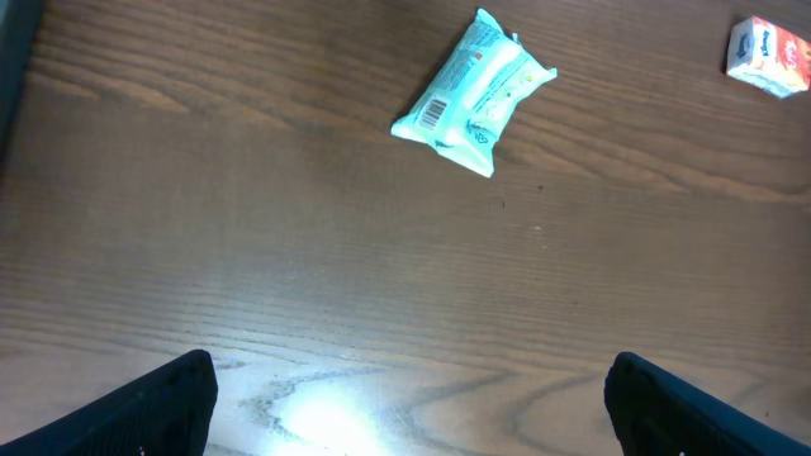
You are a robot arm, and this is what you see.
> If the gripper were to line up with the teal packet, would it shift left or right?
Right
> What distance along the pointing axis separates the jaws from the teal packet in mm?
268 millimetres
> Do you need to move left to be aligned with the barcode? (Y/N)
N
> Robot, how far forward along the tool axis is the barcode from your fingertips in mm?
245 millimetres
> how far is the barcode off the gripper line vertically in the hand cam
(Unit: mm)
Up by 14 millimetres
